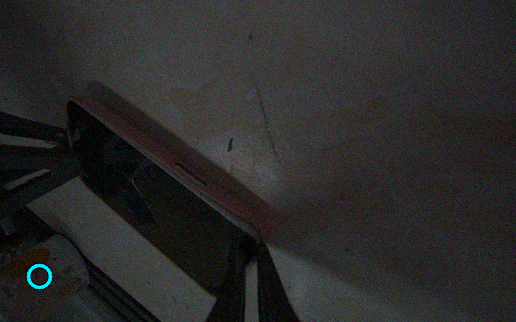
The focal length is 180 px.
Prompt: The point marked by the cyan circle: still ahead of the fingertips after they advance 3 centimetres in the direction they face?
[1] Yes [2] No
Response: 1

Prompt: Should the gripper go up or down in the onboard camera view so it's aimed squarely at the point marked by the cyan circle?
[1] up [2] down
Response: 2

